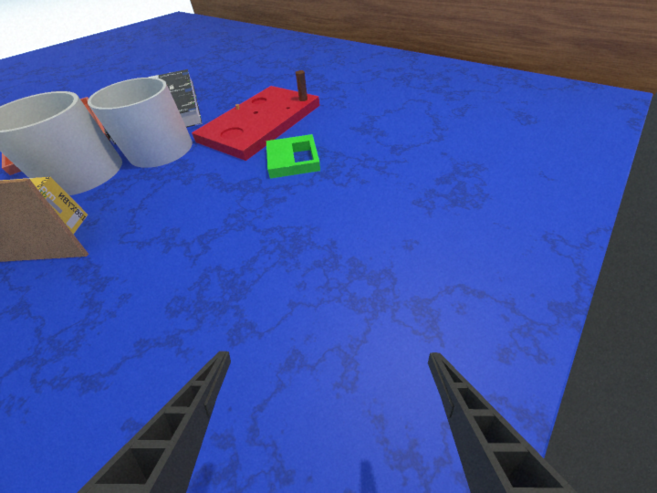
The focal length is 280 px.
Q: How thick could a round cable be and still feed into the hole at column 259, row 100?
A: 2.6 centimetres
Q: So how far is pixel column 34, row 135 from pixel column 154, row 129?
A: 11.5 centimetres
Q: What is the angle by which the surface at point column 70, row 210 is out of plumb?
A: 0°
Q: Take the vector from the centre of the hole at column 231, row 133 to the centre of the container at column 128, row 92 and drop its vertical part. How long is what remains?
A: 11.1 centimetres
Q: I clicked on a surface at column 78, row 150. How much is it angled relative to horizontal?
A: 89°
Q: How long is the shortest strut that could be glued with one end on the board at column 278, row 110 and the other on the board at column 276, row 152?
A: 1.0 centimetres
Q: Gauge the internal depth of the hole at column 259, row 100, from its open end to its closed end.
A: 0.4 centimetres
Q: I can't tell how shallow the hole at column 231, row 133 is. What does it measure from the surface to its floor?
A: 0.3 centimetres
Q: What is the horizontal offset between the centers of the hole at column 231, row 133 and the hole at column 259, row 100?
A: 10.4 centimetres
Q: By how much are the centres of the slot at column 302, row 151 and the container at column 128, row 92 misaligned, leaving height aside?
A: 22.1 centimetres
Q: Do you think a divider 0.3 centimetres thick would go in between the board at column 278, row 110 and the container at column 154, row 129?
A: yes
